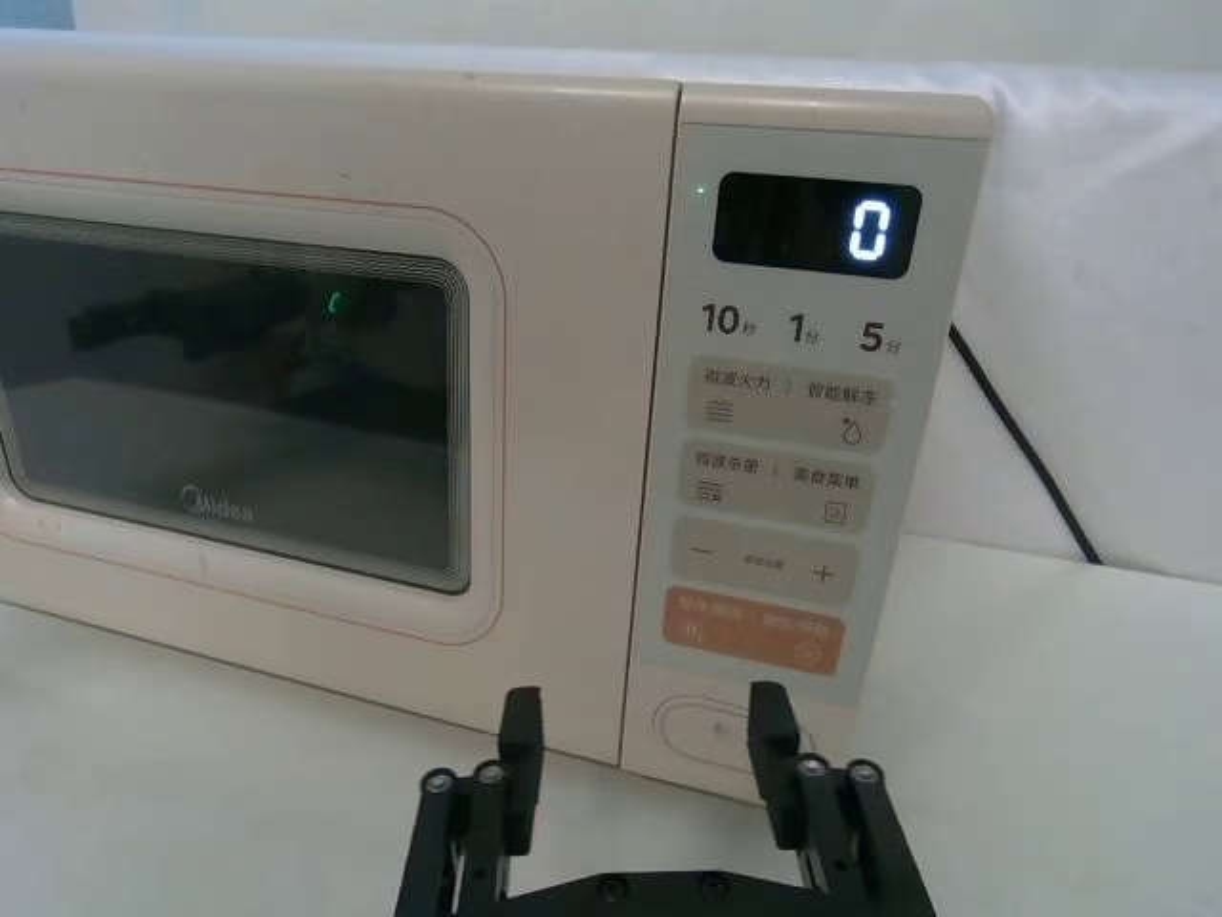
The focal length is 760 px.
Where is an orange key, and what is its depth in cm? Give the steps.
Position in the image: (758, 637)
Opposite edges: (666, 612), (841, 648)
Size in the image = √((841 − 666)² + (648 − 612)²) = 179 px
Actual size ≈ 5.9 cm
Depth = focal length × actual size ÷ size in the image = 760 × 5.9 ÷ 179 = 25.1 cm
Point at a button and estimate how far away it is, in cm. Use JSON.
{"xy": [730, 723], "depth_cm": 26.7}
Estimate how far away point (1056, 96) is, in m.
0.416
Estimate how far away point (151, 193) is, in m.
0.257
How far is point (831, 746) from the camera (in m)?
0.259
